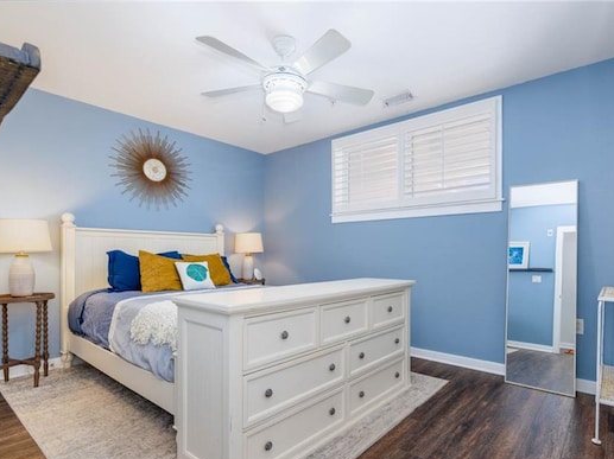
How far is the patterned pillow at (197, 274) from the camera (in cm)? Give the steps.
Endpoints: (175, 262), (215, 287)
True size: about 45.6 cm
Apparent size = sqrt((215 - 175)^2 + (287 - 262)^2) = 47 px
Focal length: about 350 px
Distance from the camera = focal length * true size / apparent size = 350 * 45.6 / 47 = 339.6 cm
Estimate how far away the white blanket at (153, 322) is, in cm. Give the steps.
Endpoints: (173, 302), (173, 351)
True size: about 30.3 cm
Apparent size = 351 - 302 = 49 px
Distance from the camera = focal length * true size / apparent size = 350 * 30.3 / 49 = 216.4 cm
